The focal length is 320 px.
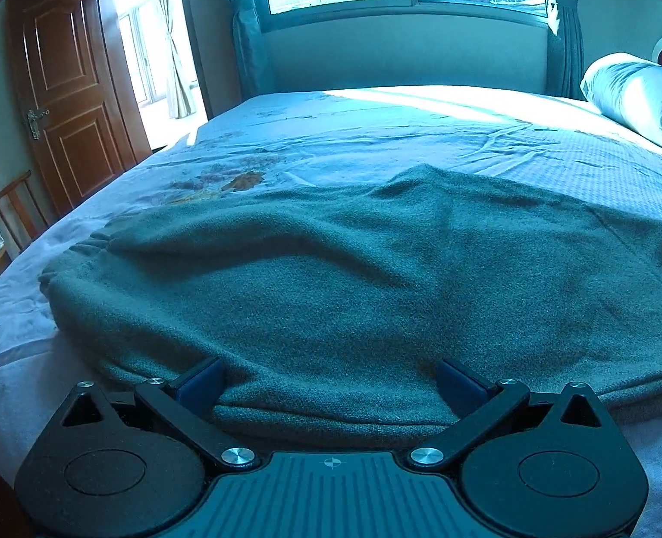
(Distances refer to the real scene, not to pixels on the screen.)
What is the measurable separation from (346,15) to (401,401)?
71.25 inches

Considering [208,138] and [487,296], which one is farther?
[208,138]

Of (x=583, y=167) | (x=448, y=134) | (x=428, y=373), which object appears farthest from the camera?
(x=448, y=134)

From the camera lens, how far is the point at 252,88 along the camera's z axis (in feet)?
4.706

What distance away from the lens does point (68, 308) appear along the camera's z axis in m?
0.162

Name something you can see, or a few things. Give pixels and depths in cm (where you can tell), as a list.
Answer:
- grey-green pants (355, 281): 18.4 cm
- wooden door (70, 95)
- bed (376, 134): 48.1 cm

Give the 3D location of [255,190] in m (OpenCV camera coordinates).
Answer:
(-0.092, -0.096, 0.383)

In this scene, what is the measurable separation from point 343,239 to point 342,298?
0.049 metres

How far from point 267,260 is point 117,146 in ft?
7.538

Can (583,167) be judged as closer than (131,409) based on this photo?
No

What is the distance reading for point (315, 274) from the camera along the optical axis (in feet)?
0.635

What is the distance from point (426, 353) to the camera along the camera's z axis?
139mm

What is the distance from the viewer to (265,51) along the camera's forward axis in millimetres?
1400

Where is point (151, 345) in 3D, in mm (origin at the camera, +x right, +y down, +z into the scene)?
(-94, 39, 148)

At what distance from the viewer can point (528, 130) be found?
18.24 inches

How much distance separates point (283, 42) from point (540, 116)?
138.9 cm

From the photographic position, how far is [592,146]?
40.2cm

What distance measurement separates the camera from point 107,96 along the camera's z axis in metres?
1.589
